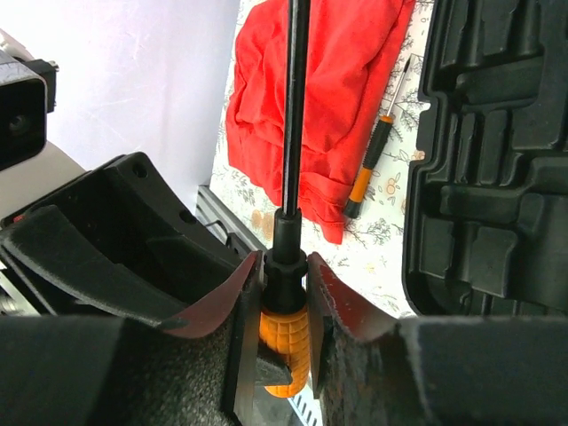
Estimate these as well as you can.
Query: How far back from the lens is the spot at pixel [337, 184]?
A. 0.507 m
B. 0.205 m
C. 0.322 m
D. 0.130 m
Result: C
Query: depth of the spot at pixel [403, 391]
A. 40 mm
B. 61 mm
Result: A
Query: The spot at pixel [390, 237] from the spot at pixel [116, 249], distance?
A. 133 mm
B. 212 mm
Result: B
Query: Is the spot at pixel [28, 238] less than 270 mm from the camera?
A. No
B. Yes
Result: B
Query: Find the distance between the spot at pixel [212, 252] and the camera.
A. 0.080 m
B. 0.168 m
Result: B
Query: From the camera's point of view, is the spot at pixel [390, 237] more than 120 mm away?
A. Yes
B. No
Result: A
